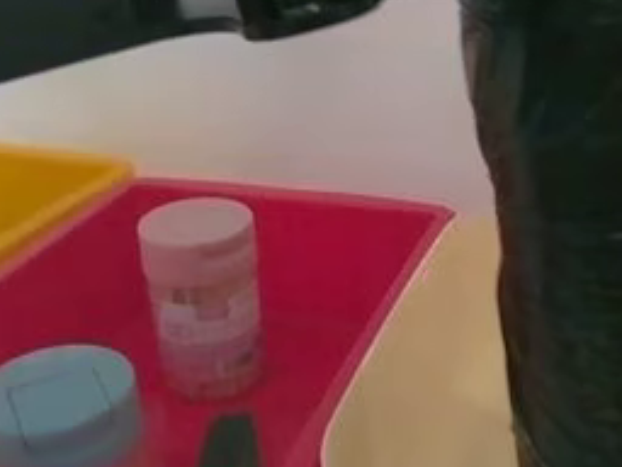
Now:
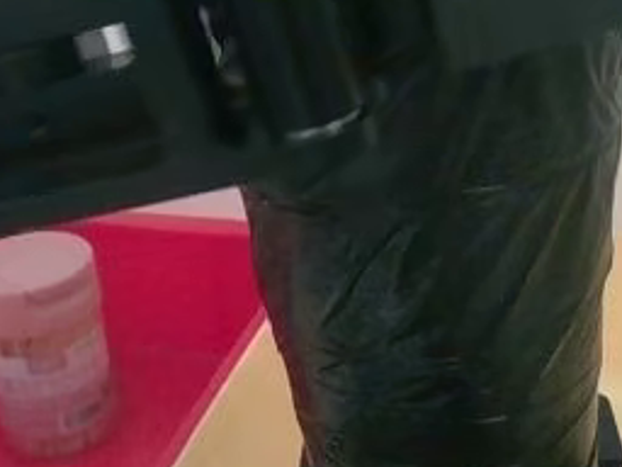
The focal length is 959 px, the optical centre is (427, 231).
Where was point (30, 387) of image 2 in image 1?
[196, 333]
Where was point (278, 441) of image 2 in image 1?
[423, 381]
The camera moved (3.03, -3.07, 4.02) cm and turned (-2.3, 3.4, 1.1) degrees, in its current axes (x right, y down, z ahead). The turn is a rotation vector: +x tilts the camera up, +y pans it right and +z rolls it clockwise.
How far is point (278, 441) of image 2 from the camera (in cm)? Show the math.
In image 1: (423, 381)
Lens distortion: small
Without the rotation = (423, 381) rotated by (2.3, -3.4, -1.1) degrees = (369, 343)
Disparity in y = 343 − 441 = -98 px
Pixels from centre = 343 − 231 = 112 px
Depth = (focal length × move down − pixels from centre × move ahead) / disparity = (959 × (-3.07) − 112 × 4.02) / (-98) = (-2944.13 − 450.24) / (-98) = -3394.37 / (-98) = 34.6 cm
